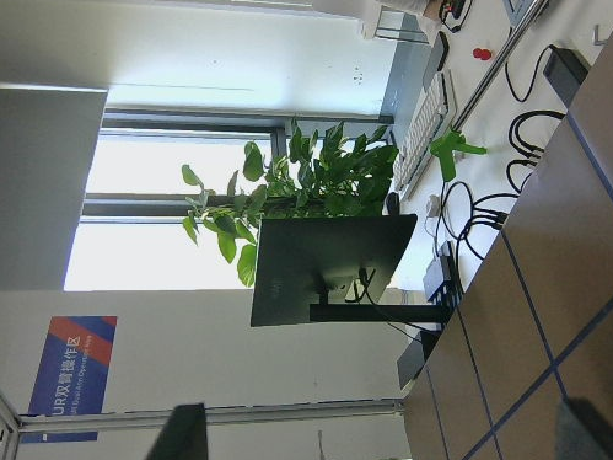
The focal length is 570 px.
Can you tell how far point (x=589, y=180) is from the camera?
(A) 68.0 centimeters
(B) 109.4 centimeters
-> (A)
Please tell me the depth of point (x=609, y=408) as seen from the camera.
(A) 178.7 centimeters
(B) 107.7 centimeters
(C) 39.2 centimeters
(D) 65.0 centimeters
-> (D)
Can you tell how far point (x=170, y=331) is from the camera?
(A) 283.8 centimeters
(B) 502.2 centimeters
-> (A)
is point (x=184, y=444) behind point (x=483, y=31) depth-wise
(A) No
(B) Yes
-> (A)
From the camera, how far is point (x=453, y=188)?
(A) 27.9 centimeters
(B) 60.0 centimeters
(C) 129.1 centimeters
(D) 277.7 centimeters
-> (C)
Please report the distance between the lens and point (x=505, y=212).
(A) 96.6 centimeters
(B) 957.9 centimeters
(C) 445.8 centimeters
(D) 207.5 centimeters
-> (A)
